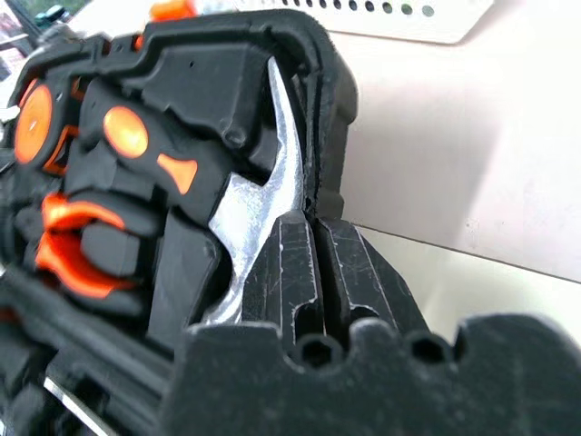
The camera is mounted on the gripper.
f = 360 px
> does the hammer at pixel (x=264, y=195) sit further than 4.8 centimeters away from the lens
yep
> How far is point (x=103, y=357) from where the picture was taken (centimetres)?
about 14.1 centimeters
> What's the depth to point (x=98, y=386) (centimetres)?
about 14.7 centimeters
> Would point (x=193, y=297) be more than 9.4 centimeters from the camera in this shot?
yep
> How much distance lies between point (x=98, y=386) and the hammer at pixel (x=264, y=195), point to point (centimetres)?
about 11.0 centimeters
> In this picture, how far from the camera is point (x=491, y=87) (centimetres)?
about 20.4 centimeters
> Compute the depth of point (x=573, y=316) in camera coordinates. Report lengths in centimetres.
about 13.1 centimeters
